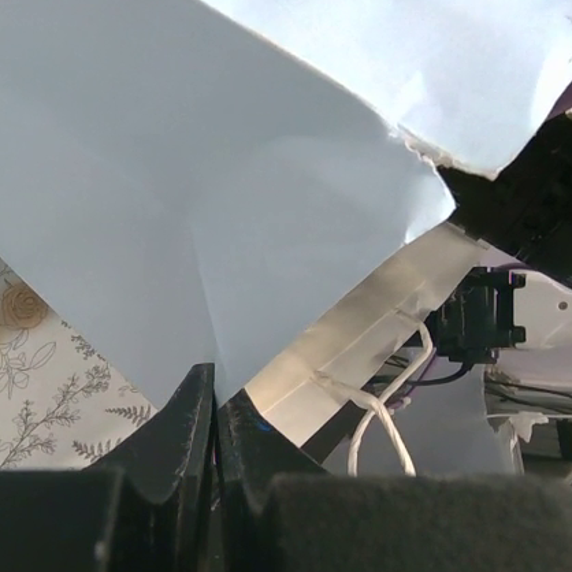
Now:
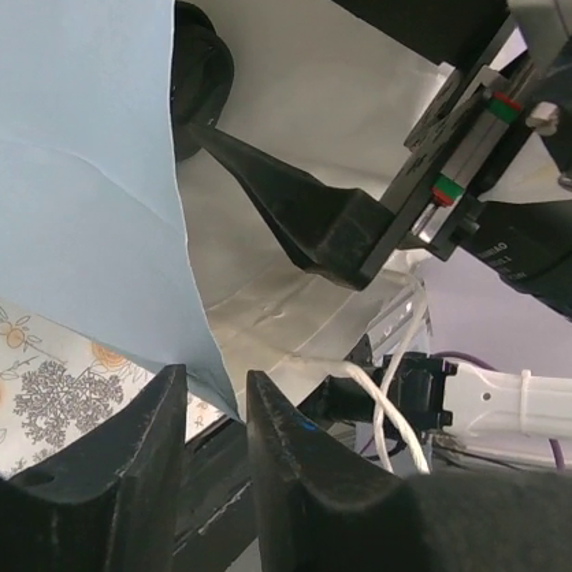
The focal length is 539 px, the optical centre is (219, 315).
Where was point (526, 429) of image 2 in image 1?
out of view
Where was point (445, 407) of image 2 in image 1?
[516, 322]
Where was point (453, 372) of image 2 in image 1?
[521, 284]
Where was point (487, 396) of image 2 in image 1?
[564, 305]
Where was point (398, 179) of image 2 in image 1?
moved
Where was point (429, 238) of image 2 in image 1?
moved
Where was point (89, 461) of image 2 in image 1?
on the gripper
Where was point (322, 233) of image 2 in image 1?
moved
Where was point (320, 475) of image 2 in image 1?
on the gripper
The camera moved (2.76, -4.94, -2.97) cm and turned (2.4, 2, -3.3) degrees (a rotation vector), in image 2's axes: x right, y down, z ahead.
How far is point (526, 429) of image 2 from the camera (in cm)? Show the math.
In image 1: out of view, so can't triangulate
Depth by eye ≈ 45.6 cm
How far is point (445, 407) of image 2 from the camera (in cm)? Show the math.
In image 1: (516, 322)
Lens distortion: small
Without the rotation = (516, 322) rotated by (-2.4, -2, 3.3) degrees = (491, 361)
Disparity in x = 491 - 445 = 46 px
Pixels from centre = 491 - 219 = 272 px
Depth = (focal length · move right - pixels from centre · move ahead) / disparity = (539 · 2.76 - 272 · (-2.97)) / 46 = (1487.64 - (-807.84)) / 46 = 2295.48 / 46 = 49.9 cm
